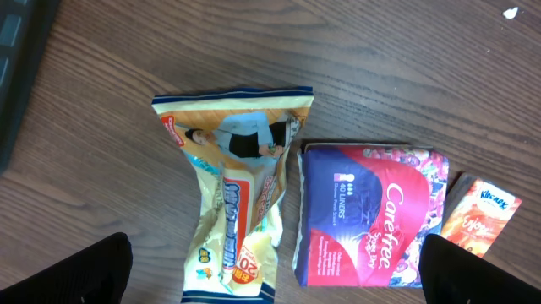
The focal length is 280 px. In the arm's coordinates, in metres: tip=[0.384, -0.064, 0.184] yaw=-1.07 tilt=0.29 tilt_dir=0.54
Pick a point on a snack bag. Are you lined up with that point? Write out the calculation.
Snack bag: pixel (233, 127)
Going straight down, the gripper lands at: (271, 171)
Offset right in the image ≈ -0.031 m
Offset up in the image ≈ 0.032 m
Image right, in the arm's axes = (cos(yaw), sin(yaw)) = (cos(-1.07), sin(-1.07)) = (0.480, -0.877)
Image up, in the arm's axes = (-sin(yaw), cos(yaw)) = (0.877, 0.480)
Move = offset right × image right + offset up × image up = -0.031 × (0.480, -0.877) + 0.032 × (0.877, 0.480) = (0.013, 0.043) m
Target = tip + move = (0.384, -0.064) + (0.013, 0.043) = (0.397, -0.021) m
Length of the move = √(0.013² + 0.043²) = 0.045 m
Lined up (within 0.02 m)? 0.045 ≥ 0.02, so no
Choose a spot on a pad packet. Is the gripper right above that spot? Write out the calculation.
Pad packet: pixel (374, 186)
Going straight down, the gripper lands at: (271, 171)
Offset right in the image ≈ 0.084 m
Offset up in the image ≈ -0.014 m
Image right, in the arm's axes = (cos(yaw), sin(yaw)) = (cos(-1.07), sin(-1.07)) = (0.480, -0.877)
Image up, in the arm's axes = (-sin(yaw), cos(yaw)) = (0.877, 0.480)
Move = offset right × image right + offset up × image up = 0.084 × (0.480, -0.877) + (-0.014) × (0.877, 0.480) = (0.028, -0.080) m
Target = tip + move = (0.384, -0.064) + (0.028, -0.080) = (0.412, -0.144) m
Length of the move = √(0.028² + (-0.080)²) = 0.085 m
Lined up (within 0.02 m)? 0.085 ≥ 0.02, so no
